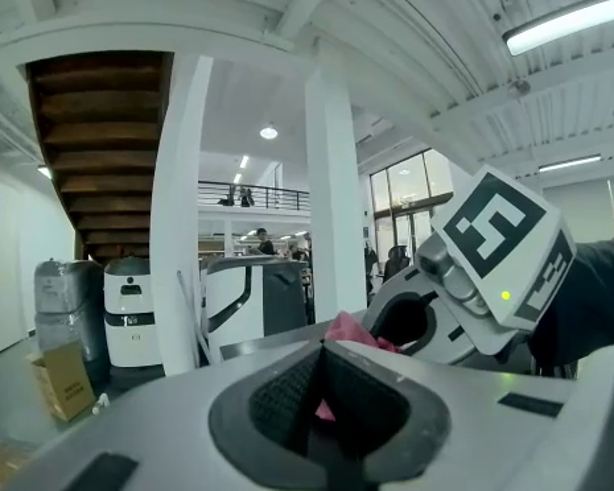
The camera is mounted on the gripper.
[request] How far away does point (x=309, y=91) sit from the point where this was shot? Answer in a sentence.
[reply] The scene depth at point (x=309, y=91) is 122.5 centimeters.
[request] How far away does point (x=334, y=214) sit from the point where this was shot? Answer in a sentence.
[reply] The scene depth at point (x=334, y=214) is 103.6 centimeters.
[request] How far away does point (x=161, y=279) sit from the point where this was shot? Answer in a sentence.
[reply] The scene depth at point (x=161, y=279) is 87.6 centimeters.
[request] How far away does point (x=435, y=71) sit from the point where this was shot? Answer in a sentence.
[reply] The scene depth at point (x=435, y=71) is 124.3 centimeters.
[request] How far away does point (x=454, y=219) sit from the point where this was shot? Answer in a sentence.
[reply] The scene depth at point (x=454, y=219) is 12.2 centimeters.
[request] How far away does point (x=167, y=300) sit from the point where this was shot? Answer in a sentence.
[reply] The scene depth at point (x=167, y=300) is 89.5 centimeters.
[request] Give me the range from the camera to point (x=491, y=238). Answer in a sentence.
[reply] The z-distance from the camera to point (x=491, y=238) is 9.4 centimeters.
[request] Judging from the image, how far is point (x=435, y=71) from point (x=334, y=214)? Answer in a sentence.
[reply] A straight line from point (x=435, y=71) to point (x=334, y=214) would be 174.3 centimeters long.
